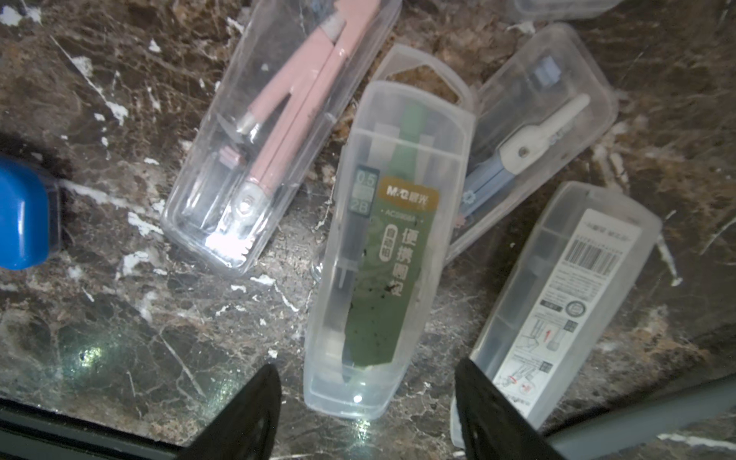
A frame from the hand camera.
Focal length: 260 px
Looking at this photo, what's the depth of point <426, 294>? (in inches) 3.9
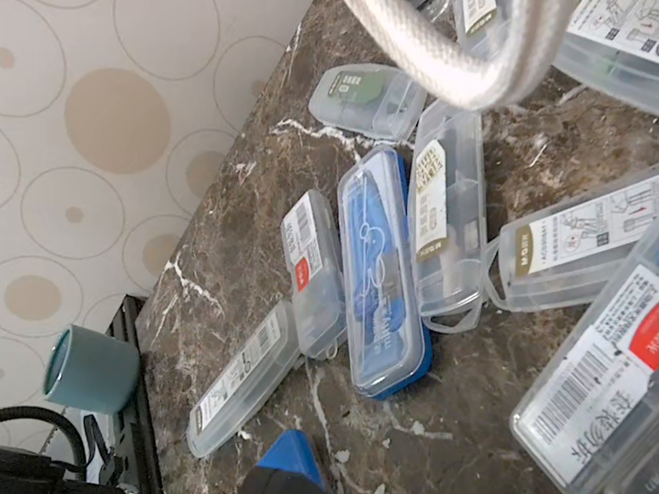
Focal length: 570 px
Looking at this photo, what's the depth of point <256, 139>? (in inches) 23.5
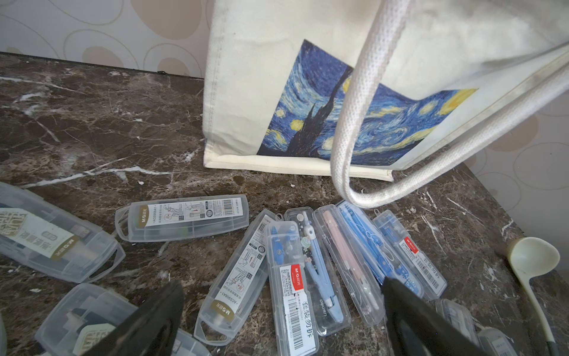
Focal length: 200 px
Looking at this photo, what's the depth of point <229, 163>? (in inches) 11.5
